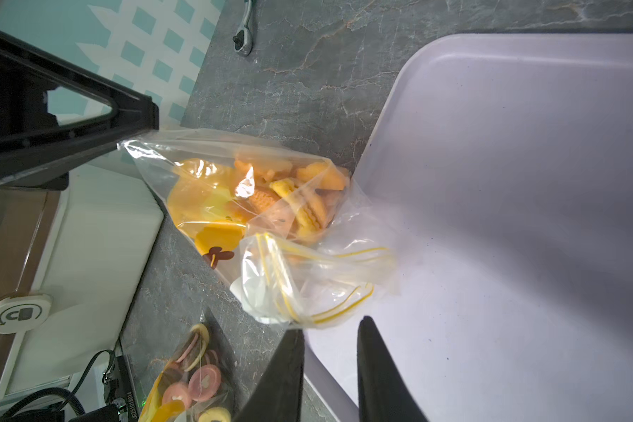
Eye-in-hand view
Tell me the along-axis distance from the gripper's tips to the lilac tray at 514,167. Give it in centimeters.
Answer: roughly 7.9 centimeters
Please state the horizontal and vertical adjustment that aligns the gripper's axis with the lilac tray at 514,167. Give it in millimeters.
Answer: 115 millimeters to the right, 41 millimeters up
